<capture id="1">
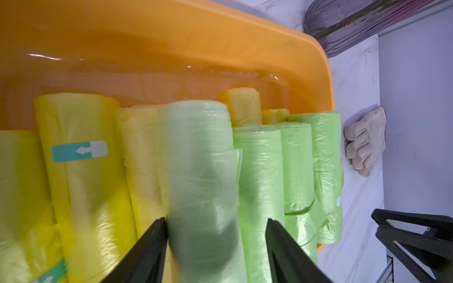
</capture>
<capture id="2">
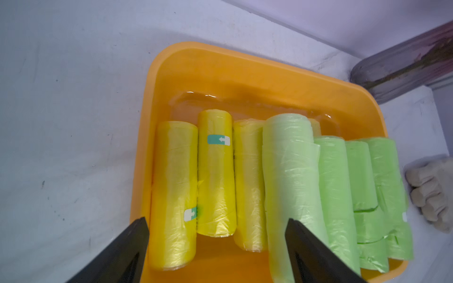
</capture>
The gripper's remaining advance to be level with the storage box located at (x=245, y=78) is 16.2 cm.
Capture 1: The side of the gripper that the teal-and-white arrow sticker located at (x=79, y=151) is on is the left.
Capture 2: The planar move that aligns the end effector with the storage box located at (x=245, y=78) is 2.8 cm right and 6.0 cm up.
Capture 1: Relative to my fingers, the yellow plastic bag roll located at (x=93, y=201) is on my left.
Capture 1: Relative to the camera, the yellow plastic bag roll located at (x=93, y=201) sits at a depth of 10.2 cm.
